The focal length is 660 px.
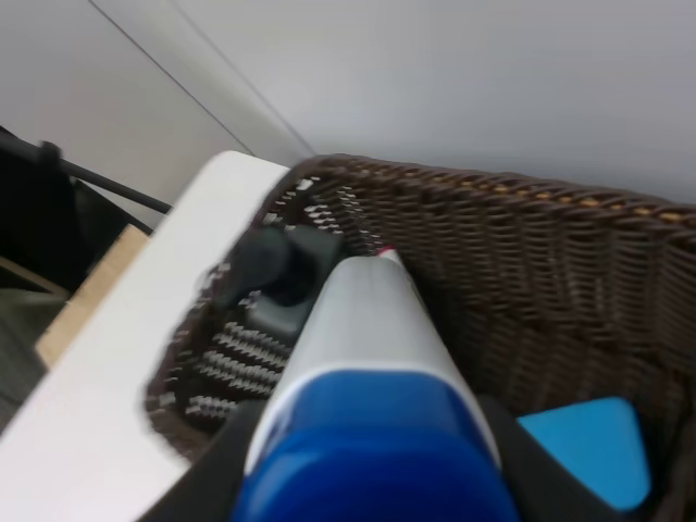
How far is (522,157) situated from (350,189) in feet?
0.354

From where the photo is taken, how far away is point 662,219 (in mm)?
281

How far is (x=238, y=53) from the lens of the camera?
0.525 meters

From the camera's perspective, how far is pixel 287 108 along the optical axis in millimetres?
565

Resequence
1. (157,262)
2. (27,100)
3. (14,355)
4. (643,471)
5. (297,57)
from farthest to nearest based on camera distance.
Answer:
(14,355) → (27,100) → (157,262) → (297,57) → (643,471)

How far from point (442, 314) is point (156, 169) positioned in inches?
23.47

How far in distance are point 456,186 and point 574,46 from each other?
8.7 cm

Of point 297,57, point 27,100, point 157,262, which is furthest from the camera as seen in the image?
point 27,100

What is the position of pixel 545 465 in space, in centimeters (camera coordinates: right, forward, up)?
(2.6, 9.1, -2.8)

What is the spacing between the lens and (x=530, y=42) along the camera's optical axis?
31.4 centimetres

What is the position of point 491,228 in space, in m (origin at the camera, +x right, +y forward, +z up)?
(0.075, 0.354, 0.018)

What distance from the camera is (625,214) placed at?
0.291m

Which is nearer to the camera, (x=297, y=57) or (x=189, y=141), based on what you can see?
(x=297, y=57)

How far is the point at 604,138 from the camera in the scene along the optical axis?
34.9 cm

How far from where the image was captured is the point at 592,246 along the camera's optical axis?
317 millimetres

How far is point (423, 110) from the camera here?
0.431 meters

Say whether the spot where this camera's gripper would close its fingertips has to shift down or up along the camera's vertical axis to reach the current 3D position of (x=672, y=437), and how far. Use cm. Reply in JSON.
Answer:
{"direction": "down", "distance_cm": 5.4}

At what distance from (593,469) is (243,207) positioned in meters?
0.371

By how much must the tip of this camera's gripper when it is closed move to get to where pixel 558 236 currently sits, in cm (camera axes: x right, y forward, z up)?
(9.9, 20.7, 4.3)

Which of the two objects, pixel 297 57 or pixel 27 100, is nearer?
pixel 297 57

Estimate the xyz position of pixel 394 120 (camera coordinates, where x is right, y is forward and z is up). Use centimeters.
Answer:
(3.0, 46.7, 10.1)

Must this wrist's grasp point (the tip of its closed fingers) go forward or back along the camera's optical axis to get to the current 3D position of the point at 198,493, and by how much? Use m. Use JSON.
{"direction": "back", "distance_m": 0.034}

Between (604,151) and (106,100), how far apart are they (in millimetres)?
623

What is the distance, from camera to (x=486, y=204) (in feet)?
1.123

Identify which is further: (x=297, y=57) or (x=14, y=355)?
(x=14, y=355)

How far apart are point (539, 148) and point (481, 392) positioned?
0.147 m

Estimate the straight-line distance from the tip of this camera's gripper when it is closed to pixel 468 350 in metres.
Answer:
0.289
